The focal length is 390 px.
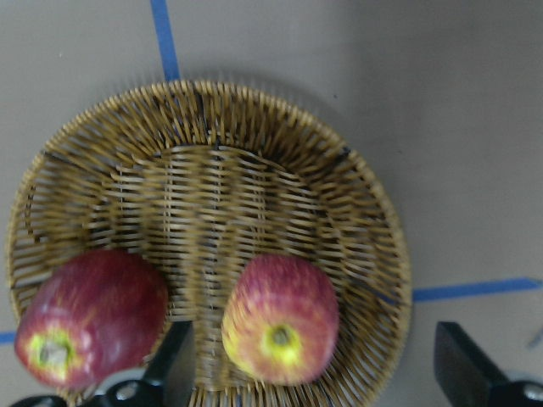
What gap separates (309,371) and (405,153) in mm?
145

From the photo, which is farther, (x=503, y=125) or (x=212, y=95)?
(x=503, y=125)

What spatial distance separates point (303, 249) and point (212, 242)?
61mm

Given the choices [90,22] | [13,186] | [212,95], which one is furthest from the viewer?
[13,186]

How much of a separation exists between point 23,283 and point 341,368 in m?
0.216

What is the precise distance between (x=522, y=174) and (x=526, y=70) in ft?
0.209

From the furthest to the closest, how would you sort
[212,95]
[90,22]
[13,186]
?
[13,186] > [90,22] > [212,95]

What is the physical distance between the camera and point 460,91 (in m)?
0.242

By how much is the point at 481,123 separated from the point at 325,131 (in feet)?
0.346

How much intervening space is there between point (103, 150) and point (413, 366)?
259 millimetres

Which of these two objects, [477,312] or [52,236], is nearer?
[52,236]

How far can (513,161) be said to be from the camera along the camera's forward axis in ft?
0.819

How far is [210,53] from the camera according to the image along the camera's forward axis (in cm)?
24.3

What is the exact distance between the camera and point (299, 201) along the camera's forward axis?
0.252m

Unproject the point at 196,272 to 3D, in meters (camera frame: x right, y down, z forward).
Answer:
(-0.053, 0.047, 0.266)

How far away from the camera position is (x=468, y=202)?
0.841 feet

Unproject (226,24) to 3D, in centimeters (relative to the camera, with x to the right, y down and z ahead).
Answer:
(-2.9, -10.9, 23.9)

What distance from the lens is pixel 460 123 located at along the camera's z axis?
0.807 ft

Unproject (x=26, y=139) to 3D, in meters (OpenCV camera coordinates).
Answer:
(-0.165, -0.042, 0.260)

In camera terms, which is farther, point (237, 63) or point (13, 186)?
point (13, 186)

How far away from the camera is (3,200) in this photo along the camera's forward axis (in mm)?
269

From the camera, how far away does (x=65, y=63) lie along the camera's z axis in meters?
0.248

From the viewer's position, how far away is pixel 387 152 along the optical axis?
0.251 meters
